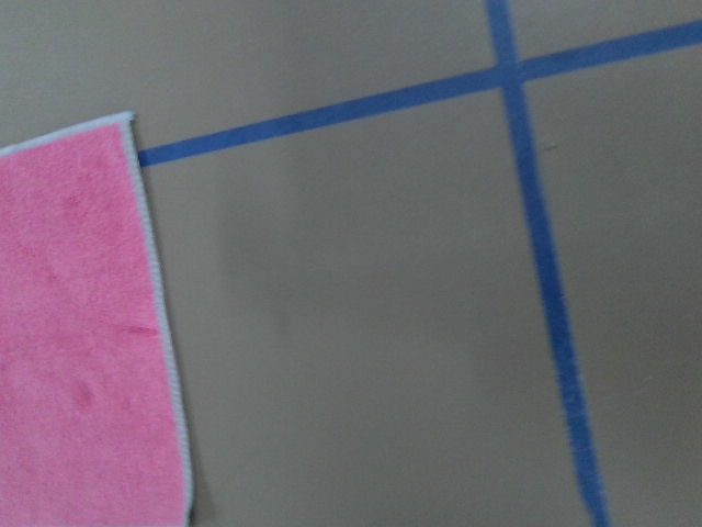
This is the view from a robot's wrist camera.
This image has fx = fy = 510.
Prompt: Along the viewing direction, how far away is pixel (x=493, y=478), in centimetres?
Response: 24.8

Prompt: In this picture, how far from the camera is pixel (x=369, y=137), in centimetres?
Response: 26.0

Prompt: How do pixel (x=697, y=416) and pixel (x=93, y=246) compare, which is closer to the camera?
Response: pixel (x=697, y=416)

